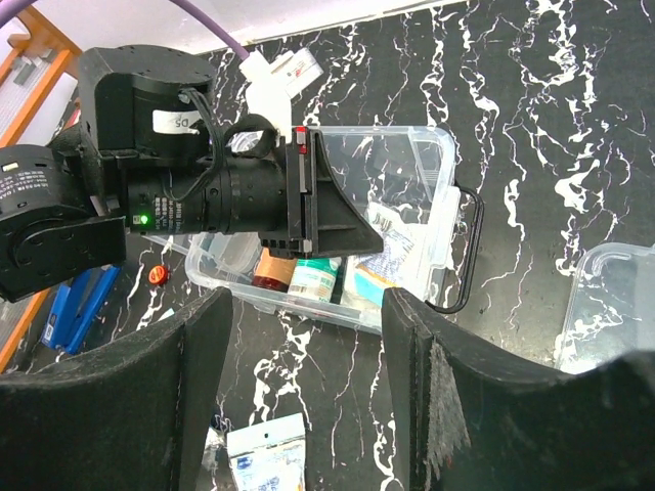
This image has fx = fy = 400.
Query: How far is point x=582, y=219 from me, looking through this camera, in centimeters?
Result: 36.9 cm
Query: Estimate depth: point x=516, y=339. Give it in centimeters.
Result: 35.2 cm
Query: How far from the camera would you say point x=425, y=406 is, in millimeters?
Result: 91 mm
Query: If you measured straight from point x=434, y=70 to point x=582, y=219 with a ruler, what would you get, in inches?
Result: 10.0 in
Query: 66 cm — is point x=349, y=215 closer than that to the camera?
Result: yep
